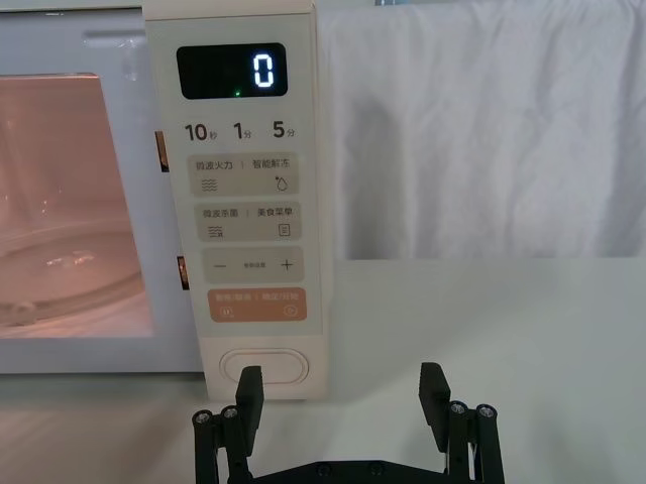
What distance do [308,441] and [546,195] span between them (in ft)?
1.562

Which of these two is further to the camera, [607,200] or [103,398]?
[607,200]

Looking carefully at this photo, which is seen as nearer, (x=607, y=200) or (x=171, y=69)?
(x=171, y=69)

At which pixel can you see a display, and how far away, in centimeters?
(233, 71), 19.0 centimeters

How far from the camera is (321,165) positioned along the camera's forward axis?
0.696ft

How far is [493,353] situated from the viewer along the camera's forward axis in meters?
0.329

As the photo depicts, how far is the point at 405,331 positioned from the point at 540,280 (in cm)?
19.1

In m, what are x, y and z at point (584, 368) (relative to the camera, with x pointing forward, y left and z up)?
(0.310, -0.207, -0.098)

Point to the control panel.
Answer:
[264,366]

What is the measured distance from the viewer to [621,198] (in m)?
0.539

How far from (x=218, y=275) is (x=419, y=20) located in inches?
16.47

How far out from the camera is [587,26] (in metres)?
0.468

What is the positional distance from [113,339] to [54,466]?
0.265ft

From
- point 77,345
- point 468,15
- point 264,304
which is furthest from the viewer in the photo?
point 468,15

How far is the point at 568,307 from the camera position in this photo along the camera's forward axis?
0.390m

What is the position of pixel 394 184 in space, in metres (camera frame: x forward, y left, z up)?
(0.554, -0.100, 0.084)

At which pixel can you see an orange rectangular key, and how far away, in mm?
(257, 306), 239 mm

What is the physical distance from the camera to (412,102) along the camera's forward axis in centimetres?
51.3

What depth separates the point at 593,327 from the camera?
1.180 ft

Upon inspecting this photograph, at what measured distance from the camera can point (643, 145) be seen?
512 millimetres
